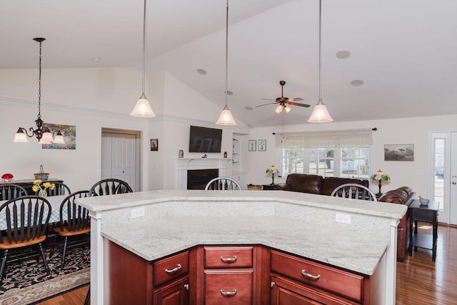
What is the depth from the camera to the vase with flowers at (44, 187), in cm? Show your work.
Opposite edges: (33, 182), (55, 188)
True size across the view ~ 30.9 cm
Size in pixels = sqrt((55 - 33)**2 + (188 - 182)**2) = 23 px
Focal length ~ 260 px
Depth = focal length * true size / size in pixels = 260 * 30.9 / 23 = 349.3 cm
